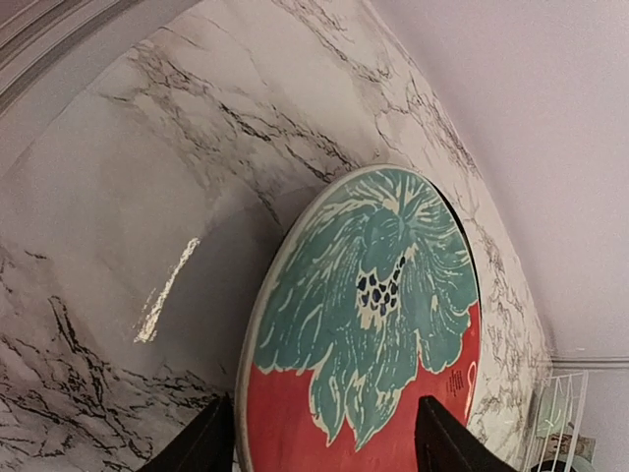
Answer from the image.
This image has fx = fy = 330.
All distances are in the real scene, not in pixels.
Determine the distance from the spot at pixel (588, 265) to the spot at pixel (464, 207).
They're about 34.5 centimetres apart.

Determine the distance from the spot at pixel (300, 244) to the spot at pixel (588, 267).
They're about 57.5 centimetres apart.

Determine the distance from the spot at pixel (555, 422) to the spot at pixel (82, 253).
They're about 76.8 centimetres apart.

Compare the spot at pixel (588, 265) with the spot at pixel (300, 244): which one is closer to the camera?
The nearer one is the spot at pixel (300, 244).

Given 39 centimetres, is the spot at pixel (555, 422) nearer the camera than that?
no

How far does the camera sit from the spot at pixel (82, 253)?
9.6 centimetres or so.

